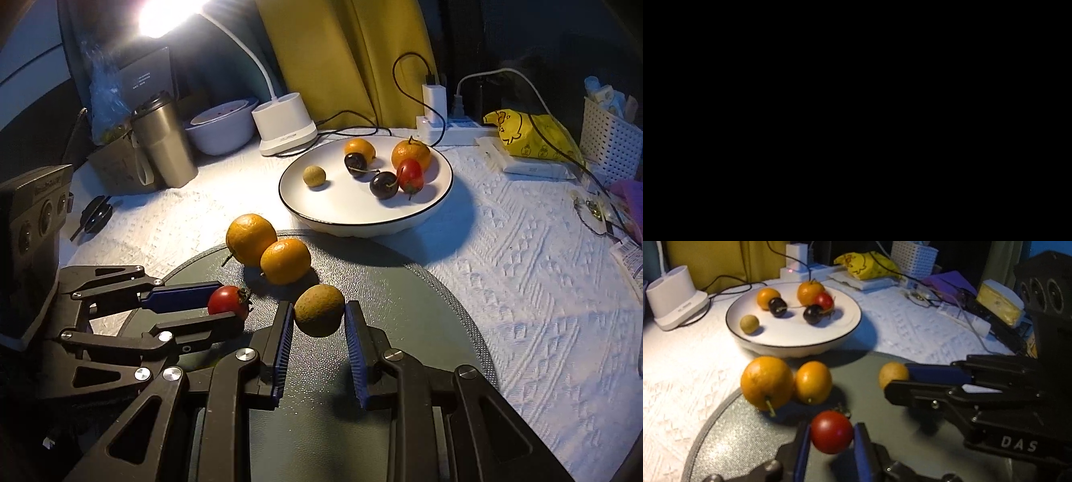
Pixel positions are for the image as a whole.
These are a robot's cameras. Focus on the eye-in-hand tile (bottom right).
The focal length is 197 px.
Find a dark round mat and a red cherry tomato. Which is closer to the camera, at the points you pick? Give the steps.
Dark round mat: pixel (742, 455), depth: about 13.2 cm
Red cherry tomato: pixel (832, 432), depth: about 11.1 cm
Compare the depths: 11.1 < 13.2
Closer to the camera: red cherry tomato
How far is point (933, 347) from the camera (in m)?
0.26
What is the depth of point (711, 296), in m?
0.30
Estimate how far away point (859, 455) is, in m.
0.10
